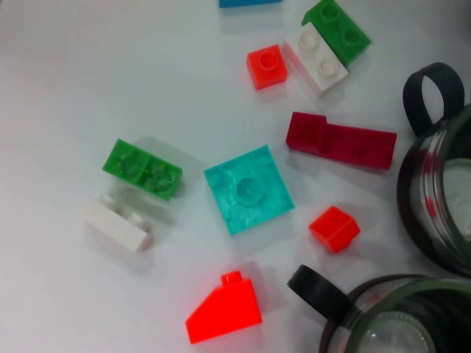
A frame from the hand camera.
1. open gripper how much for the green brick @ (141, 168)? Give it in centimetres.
1.6 centimetres
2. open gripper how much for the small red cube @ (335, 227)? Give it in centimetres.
1.7 centimetres
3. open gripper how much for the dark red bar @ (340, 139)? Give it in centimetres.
1.7 centimetres
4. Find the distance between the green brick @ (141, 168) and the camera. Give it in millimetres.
196 millimetres
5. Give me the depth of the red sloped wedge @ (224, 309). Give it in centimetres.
18.5 centimetres
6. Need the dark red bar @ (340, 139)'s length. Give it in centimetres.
4.8 centimetres
